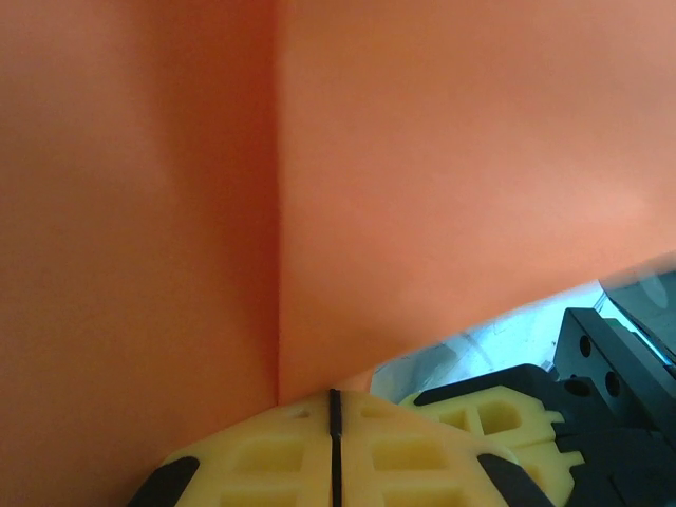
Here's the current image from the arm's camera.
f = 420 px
Along the camera's viewing axis, the orange paper sheet @ column 423, row 190 is 85 mm out.
Going straight from the point at column 581, row 167 to the orange paper sheet @ column 423, row 190 covers 42 mm.
Straight-line distance, the point at column 446, row 303 to the point at column 546, row 286: 29 mm.
Looking at the point at column 121, row 404 and the point at column 546, row 286, the one further back is the point at column 546, row 286.
The point at column 344, row 163 and the point at column 339, row 225 are 12 mm apart.
